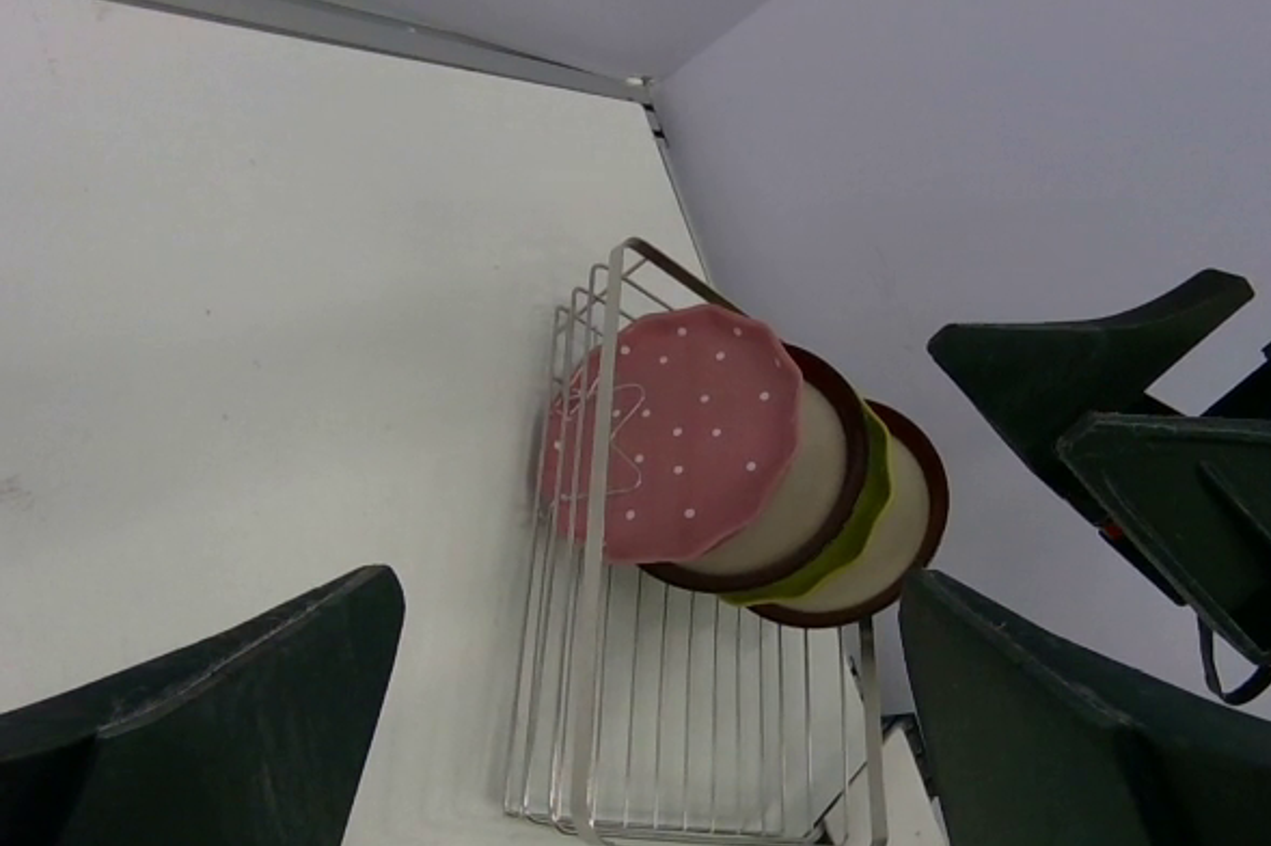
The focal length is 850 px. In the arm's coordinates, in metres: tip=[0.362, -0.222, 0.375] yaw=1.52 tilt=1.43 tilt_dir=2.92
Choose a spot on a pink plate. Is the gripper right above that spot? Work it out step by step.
Pink plate: at (706, 383)
Where the gripper would land: (54, 770)
Gap right in the picture: about 0.269 m
Gap up in the picture: about 0.271 m
Picture right, in the arm's axes = (cos(yaw), sin(yaw)) = (cos(1.52), sin(1.52)) = (0.051, 0.999)
Picture up, in the arm's axes = (-sin(yaw), cos(yaw)) = (-0.999, 0.051)
Move = gap right * picture right + gap up * picture up = 0.269 * (0.051, 0.999) + 0.271 * (-0.999, 0.051) = (-0.257, 0.283) m
Goal = tip + move = (0.362, -0.222) + (-0.257, 0.283) = (0.105, 0.061) m
Distance to move = sqrt((-0.257)^2 + 0.283^2) = 0.382 m
Lined up (within 0.02 m)? 0.382 >= 0.02, so no
